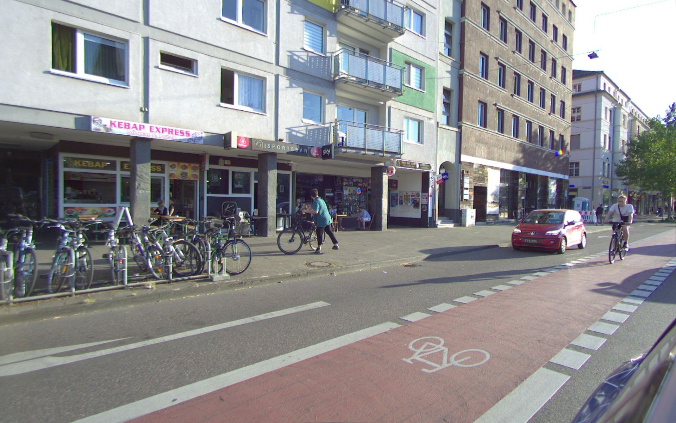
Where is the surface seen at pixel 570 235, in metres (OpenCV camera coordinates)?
(8.13, 0.91, 11.98)

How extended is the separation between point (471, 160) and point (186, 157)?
16932 mm

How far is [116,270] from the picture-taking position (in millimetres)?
5975

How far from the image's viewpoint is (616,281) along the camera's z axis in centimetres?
705

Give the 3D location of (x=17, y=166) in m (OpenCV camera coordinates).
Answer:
(-12.00, -1.49, 13.25)

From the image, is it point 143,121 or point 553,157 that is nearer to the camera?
point 143,121

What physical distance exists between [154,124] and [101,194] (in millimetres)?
8041

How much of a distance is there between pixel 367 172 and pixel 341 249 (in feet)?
32.7

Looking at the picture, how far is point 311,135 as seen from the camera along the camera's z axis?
46.6ft

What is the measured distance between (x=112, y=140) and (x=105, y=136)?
66 centimetres

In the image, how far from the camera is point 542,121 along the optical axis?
29.5 meters

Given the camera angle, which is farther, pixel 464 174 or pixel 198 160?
pixel 464 174

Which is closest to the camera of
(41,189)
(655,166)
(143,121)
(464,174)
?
(143,121)

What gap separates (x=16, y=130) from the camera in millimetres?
9899

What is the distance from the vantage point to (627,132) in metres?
47.5

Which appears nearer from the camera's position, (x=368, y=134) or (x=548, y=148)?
(x=368, y=134)

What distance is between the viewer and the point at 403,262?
9699 mm

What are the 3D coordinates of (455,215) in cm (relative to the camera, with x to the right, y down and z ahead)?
(758, 50, 2176)

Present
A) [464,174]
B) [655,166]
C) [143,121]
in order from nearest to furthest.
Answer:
1. [143,121]
2. [464,174]
3. [655,166]

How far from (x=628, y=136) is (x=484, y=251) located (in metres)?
51.9

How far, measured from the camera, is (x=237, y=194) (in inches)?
590

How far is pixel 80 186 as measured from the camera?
15055 millimetres

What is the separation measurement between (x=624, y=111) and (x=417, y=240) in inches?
1962
